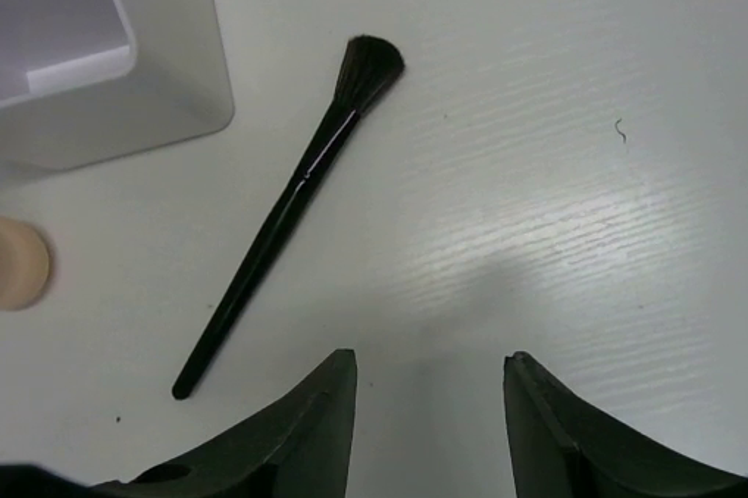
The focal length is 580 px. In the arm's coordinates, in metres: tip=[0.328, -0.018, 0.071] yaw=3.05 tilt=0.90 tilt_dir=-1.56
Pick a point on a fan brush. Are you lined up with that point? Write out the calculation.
Fan brush: pixel (372, 65)
Spot straight below the gripper: (458, 338)
Offset right in the picture ≈ -0.033 m
Offset up in the picture ≈ 0.110 m
Picture right, in the arm's axes = (cos(yaw), sin(yaw)) = (cos(3.05), sin(3.05)) = (-0.996, 0.091)
Picture up, in the arm's axes = (-sin(yaw), cos(yaw)) = (-0.091, -0.996)
Move = offset right * picture right + offset up * picture up = -0.033 * (-0.996, 0.091) + 0.110 * (-0.091, -0.996) = (0.023, -0.113) m
Goal = tip + move = (0.328, -0.018) + (0.023, -0.113) = (0.351, -0.131) m
Distance to move = sqrt(0.023^2 + (-0.113)^2) = 0.115 m
Lined up (within 0.02 m)? 0.115 >= 0.02, so no
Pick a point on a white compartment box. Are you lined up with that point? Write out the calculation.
White compartment box: pixel (91, 49)
Spot straight below the gripper: (458, 338)
Offset right in the picture ≈ -0.156 m
Offset up in the picture ≈ 0.124 m
Picture right, in the arm's axes = (cos(yaw), sin(yaw)) = (cos(3.05), sin(3.05)) = (-0.996, 0.091)
Picture up, in the arm's axes = (-sin(yaw), cos(yaw)) = (-0.091, -0.996)
Move = offset right * picture right + offset up * picture up = -0.156 * (-0.996, 0.091) + 0.124 * (-0.091, -0.996) = (0.144, -0.138) m
Goal = tip + move = (0.328, -0.018) + (0.144, -0.138) = (0.472, -0.156) m
Distance to move = sqrt(0.144^2 + (-0.138)^2) = 0.199 m
Lined up (within 0.02 m)? 0.199 >= 0.02, so no
